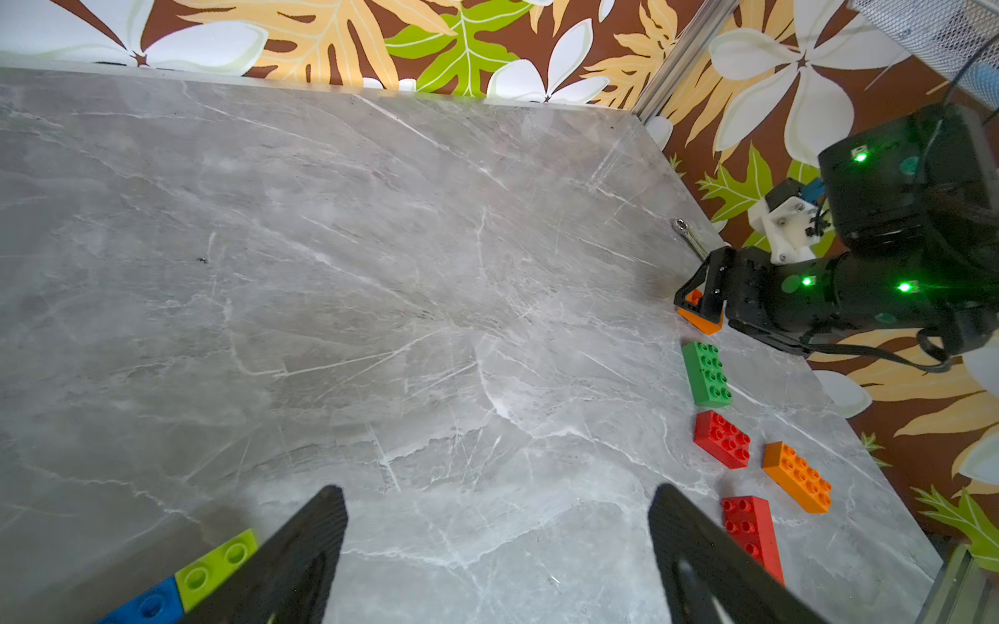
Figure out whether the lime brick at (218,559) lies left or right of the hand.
left
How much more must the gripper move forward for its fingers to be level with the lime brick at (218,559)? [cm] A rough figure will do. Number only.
4
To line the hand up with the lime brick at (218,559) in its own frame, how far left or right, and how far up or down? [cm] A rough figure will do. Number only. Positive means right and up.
[-14, -9]
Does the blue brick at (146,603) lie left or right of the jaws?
left
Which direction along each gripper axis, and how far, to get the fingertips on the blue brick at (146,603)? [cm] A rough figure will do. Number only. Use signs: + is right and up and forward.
[-16, -9, 2]
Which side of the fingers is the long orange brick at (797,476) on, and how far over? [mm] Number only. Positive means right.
308
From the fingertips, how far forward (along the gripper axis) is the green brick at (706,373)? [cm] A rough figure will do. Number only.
25
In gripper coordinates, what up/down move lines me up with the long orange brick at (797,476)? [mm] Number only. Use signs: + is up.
-218
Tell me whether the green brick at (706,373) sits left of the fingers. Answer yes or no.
no
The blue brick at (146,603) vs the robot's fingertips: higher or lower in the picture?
lower
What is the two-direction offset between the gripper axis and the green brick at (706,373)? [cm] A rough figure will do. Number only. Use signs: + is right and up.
[23, -14]
